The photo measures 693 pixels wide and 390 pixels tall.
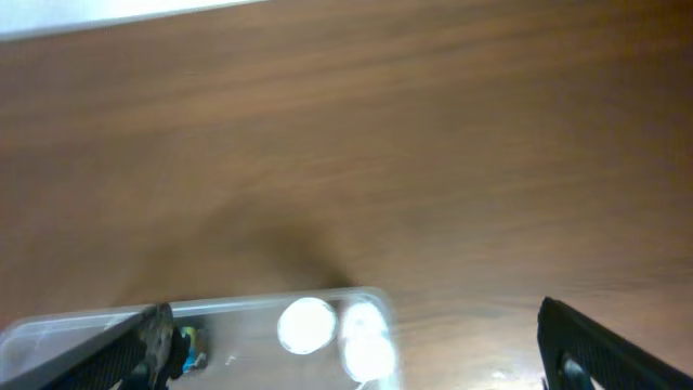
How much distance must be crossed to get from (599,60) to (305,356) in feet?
1.592

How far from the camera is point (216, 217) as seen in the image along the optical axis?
0.394 metres

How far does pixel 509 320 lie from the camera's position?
0.377 metres

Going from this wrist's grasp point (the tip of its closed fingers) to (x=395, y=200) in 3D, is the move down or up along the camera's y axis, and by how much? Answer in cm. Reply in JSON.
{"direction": "up", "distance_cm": 2.7}

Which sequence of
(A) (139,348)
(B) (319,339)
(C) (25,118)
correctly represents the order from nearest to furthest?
(A) (139,348) < (B) (319,339) < (C) (25,118)

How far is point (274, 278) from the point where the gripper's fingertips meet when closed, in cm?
30.4

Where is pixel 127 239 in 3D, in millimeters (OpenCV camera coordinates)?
(-245, 52, 396)

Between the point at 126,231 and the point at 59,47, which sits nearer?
the point at 126,231

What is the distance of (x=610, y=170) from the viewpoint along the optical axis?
0.399m

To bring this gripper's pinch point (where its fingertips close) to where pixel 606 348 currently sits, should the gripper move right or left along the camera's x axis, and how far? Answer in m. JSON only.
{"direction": "right", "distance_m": 0.051}

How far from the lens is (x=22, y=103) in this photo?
1.388ft

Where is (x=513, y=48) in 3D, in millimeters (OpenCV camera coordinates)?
(206, -176, 423)

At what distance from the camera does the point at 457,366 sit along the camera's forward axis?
370 mm

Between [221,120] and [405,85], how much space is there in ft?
0.733

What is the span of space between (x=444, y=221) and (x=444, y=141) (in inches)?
3.64

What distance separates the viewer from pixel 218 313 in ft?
1.241

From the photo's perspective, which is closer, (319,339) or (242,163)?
(319,339)

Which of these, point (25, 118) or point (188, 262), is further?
point (25, 118)

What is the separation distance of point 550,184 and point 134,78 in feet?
1.674

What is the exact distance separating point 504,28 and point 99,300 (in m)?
0.567

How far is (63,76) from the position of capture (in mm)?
429

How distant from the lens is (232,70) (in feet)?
1.410

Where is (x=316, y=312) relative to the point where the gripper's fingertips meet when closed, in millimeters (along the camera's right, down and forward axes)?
(-18, 48, 151)

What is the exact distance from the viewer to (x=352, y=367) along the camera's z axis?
0.891ft

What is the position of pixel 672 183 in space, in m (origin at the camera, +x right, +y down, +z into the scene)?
(0.375, -0.012, 0.396)

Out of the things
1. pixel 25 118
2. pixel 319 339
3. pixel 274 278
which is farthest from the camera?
pixel 25 118

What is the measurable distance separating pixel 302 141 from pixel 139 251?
22.2 centimetres
